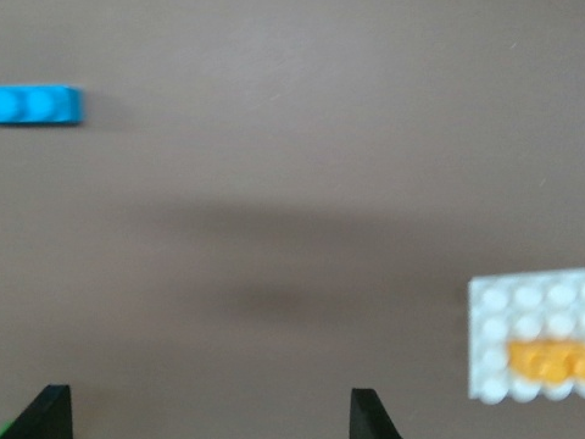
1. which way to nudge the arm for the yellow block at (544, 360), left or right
right
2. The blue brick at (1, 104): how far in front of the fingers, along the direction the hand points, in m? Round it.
0.26
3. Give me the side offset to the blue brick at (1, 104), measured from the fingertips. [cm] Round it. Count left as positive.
20
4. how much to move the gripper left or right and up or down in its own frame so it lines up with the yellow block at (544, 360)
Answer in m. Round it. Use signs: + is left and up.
[-0.29, -0.10]
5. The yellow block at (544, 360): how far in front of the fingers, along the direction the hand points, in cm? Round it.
27
